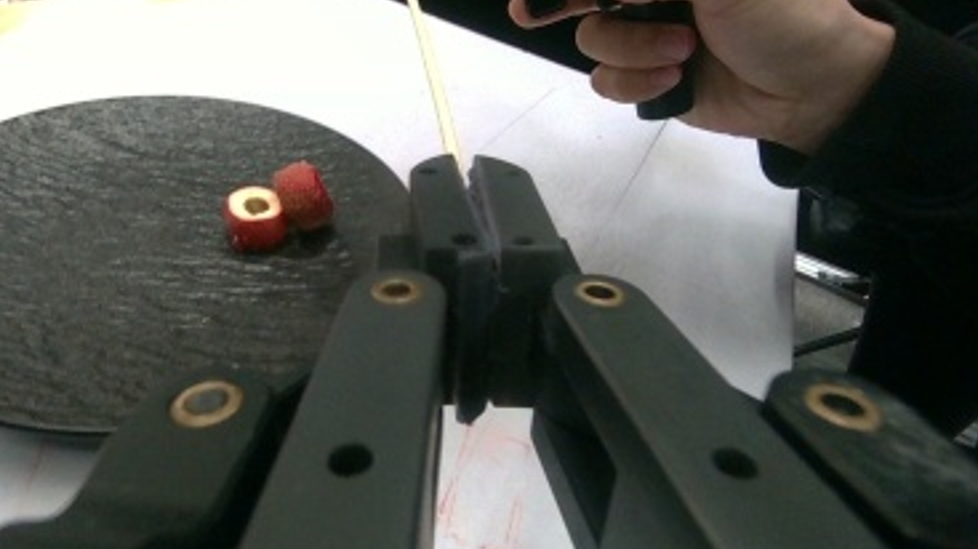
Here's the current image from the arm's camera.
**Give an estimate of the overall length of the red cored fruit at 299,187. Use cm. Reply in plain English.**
around 2.9 cm

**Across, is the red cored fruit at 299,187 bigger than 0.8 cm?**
yes

